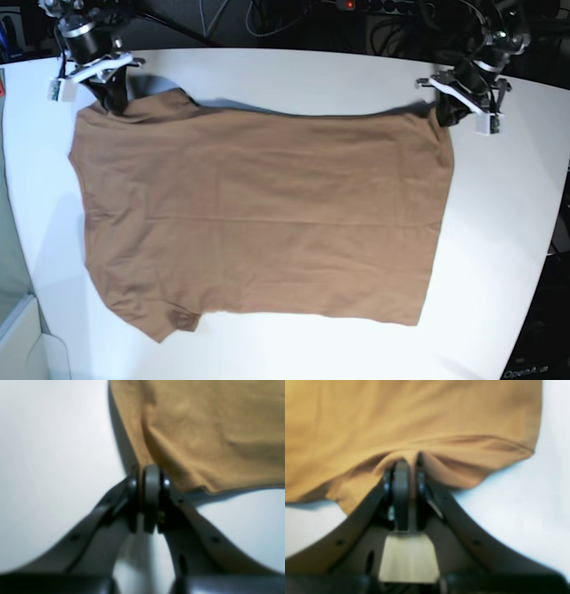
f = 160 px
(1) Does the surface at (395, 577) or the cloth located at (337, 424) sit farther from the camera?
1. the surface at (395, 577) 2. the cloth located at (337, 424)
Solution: 2. the cloth located at (337, 424)
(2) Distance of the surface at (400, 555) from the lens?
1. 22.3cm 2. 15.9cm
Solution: 2. 15.9cm
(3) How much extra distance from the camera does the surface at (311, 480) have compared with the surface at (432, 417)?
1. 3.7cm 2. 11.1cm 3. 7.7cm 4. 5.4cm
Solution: 1. 3.7cm
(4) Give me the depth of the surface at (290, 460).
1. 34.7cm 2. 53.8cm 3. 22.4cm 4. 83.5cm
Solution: 3. 22.4cm
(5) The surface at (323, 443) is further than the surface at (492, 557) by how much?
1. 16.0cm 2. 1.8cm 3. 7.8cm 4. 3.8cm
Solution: 1. 16.0cm
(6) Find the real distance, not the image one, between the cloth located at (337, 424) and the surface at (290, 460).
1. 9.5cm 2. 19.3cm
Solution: 1. 9.5cm
